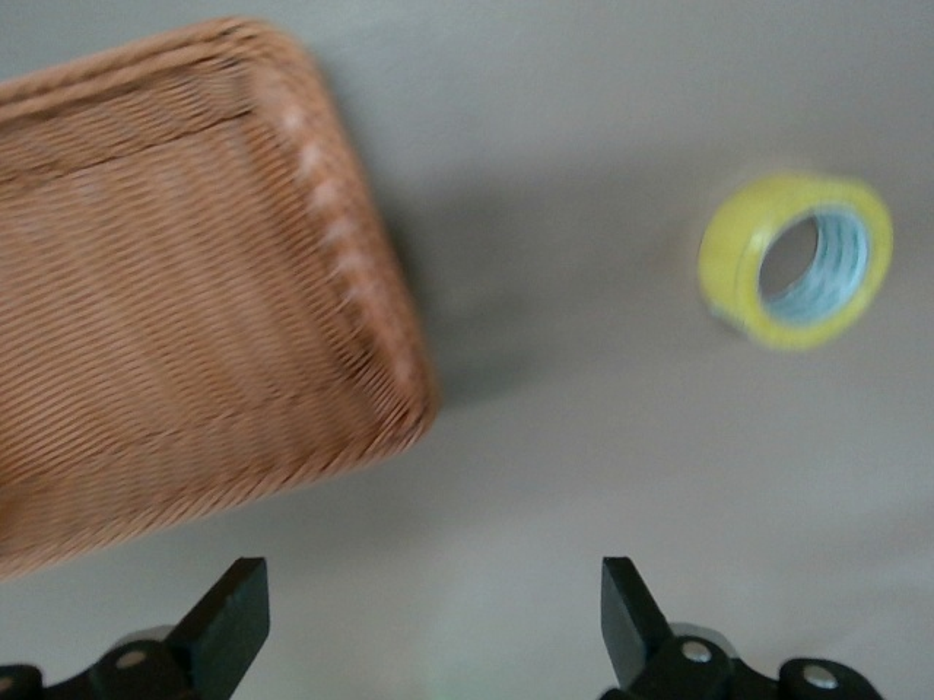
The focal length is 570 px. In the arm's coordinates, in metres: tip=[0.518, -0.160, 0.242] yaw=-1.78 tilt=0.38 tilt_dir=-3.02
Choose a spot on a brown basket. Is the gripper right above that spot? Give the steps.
Brown basket: pixel (212, 350)
Where the gripper would land: (412, 333)
Offset right in the image ≈ -0.130 m
Offset up in the image ≈ -0.024 m
Image right, in the arm's axes = (cos(yaw), sin(yaw)) = (cos(-1.78), sin(-1.78)) = (-0.208, -0.978)
Image up, in the arm's axes = (-sin(yaw), cos(yaw)) = (0.978, -0.208)
Move = offset right × image right + offset up × image up = -0.130 × (-0.208, -0.978) + (-0.024) × (0.978, -0.208) = (0.004, 0.132) m
Goal = tip + move = (0.518, -0.160) + (0.004, 0.132) = (0.522, -0.028) m
Distance to move = √(0.004² + 0.132²) = 0.132 m
Lined up (within 0.02 m)? 0.132 ≥ 0.02, so no
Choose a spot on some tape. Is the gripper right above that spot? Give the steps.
Tape: pixel (793, 320)
Where the gripper would land: (412, 333)
Offset right in the image ≈ 0.264 m
Offset up in the image ≈ -0.022 m (measured parallel to the ground, though from here the point appears above the landing spot)
Image right, in the arm's axes = (cos(yaw), sin(yaw)) = (cos(-1.78), sin(-1.78)) = (-0.208, -0.978)
Image up, in the arm's axes = (-sin(yaw), cos(yaw)) = (0.978, -0.208)
Move = offset right × image right + offset up × image up = 0.264 × (-0.208, -0.978) + (-0.022) × (0.978, -0.208) = (-0.076, -0.254) m
Goal = tip + move = (0.518, -0.160) + (-0.076, -0.254) = (0.442, -0.414) m
Distance to move = √((-0.076)² + (-0.254)²) = 0.265 m
Lined up (within 0.02 m)? 0.265 ≥ 0.02, so no
